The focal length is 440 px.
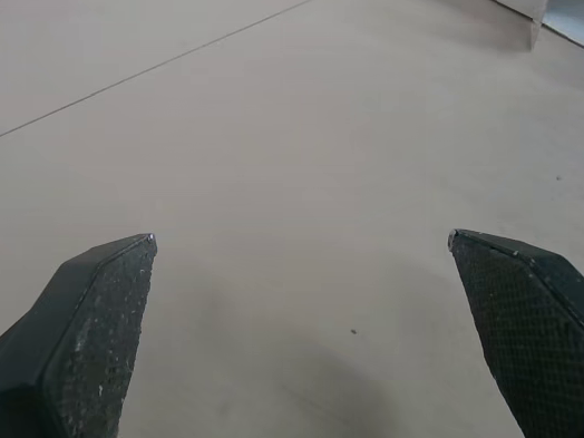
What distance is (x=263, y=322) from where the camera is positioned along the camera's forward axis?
0.134m

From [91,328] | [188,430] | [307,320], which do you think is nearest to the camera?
[91,328]

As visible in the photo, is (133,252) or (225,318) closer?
(133,252)

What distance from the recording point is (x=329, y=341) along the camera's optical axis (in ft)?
0.432

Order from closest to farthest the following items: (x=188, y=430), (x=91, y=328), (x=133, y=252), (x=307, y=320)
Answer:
(x=91, y=328) → (x=133, y=252) → (x=188, y=430) → (x=307, y=320)

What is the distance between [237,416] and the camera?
114 millimetres

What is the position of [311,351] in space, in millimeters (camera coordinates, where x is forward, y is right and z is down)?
(129, 6, 39)

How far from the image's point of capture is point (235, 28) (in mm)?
277

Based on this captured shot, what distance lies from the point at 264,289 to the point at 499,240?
0.248 ft

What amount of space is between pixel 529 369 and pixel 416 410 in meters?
0.050

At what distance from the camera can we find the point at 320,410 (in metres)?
0.117

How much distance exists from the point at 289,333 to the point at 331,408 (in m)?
0.025

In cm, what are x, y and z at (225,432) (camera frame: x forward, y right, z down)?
(11.0, -1.7, 5.4)

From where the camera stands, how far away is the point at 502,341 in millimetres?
81

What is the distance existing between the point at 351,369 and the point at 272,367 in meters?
0.023

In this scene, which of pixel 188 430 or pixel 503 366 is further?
pixel 188 430

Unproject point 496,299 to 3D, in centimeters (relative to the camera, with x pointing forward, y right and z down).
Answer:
(8.4, 3.9, 1.5)

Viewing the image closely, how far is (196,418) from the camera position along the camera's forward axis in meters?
0.111

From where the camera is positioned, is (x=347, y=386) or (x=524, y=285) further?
(x=347, y=386)

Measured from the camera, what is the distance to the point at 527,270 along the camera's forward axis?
0.241 ft

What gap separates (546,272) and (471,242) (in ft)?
0.079

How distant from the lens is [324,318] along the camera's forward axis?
13.7 centimetres
